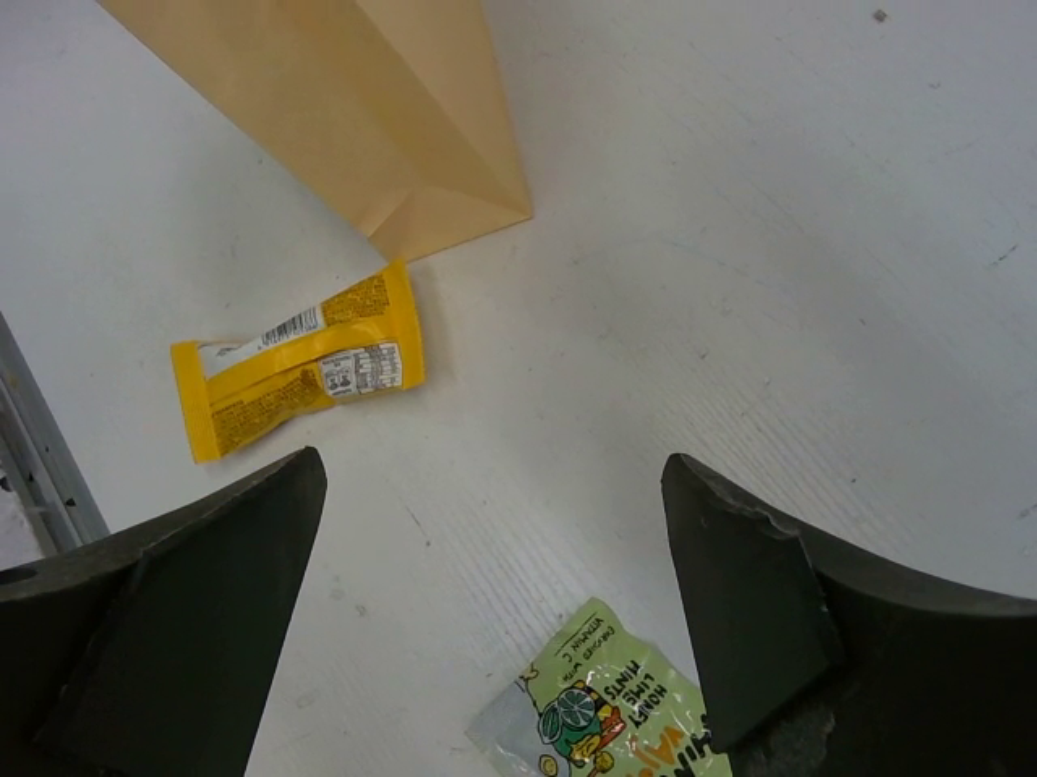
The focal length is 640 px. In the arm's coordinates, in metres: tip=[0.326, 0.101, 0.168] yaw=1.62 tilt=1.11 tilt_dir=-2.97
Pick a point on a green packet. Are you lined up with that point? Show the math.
Green packet: pixel (600, 704)
Going straight down, the gripper lands at: (584, 501)
Offset right in the picture ≈ 0.006 m
Offset up in the picture ≈ -0.087 m
Picture right, in the arm's axes = (cos(yaw), sin(yaw)) = (cos(1.62), sin(1.62)) = (-0.049, 0.999)
Picture up, in the arm's axes = (-sin(yaw), cos(yaw)) = (-0.999, -0.049)
Move = offset right × picture right + offset up × picture up = 0.006 × (-0.049, 0.999) + (-0.087) × (-0.999, -0.049) = (0.087, 0.010) m
New position = tip + move = (0.326, 0.101) + (0.087, 0.010) = (0.413, 0.111) m
Length of the move = √(0.087² + 0.010²) = 0.088 m
Lined up (within 0.02 m)? 0.088 ≥ 0.02, so no
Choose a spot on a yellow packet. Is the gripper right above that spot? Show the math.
Yellow packet: pixel (347, 348)
Going straight down, the gripper lands at: (584, 501)
Offset right in the picture ≈ -0.113 m
Offset up in the picture ≈ 0.073 m
Picture right, in the arm's axes = (cos(yaw), sin(yaw)) = (cos(1.62), sin(1.62)) = (-0.049, 0.999)
Picture up, in the arm's axes = (-sin(yaw), cos(yaw)) = (-0.999, -0.049)
Move = offset right × picture right + offset up × picture up = -0.113 × (-0.049, 0.999) + 0.073 × (-0.999, -0.049) = (-0.067, -0.116) m
New position = tip + move = (0.326, 0.101) + (-0.067, -0.116) = (0.259, -0.015) m
Length of the move = √((-0.067)² + (-0.116)²) = 0.134 m
Lined up (within 0.02 m)? 0.134 ≥ 0.02, so no
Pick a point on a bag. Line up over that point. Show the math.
Bag: pixel (373, 96)
Going straight down, the gripper lands at: (584, 501)
Offset right in the picture ≈ -0.062 m
Offset up in the picture ≈ 0.143 m
Picture right, in the arm's axes = (cos(yaw), sin(yaw)) = (cos(1.62), sin(1.62)) = (-0.049, 0.999)
Picture up, in the arm's axes = (-sin(yaw), cos(yaw)) = (-0.999, -0.049)
Move = offset right × picture right + offset up × picture up = -0.062 × (-0.049, 0.999) + 0.143 × (-0.999, -0.049) = (-0.140, -0.069) m
New position = tip + move = (0.326, 0.101) + (-0.140, -0.069) = (0.186, 0.032) m
Length of the move = √((-0.140)² + (-0.069)²) = 0.156 m
Lined up to begin with (within 0.02 m)? 0.156 ≥ 0.02, so no
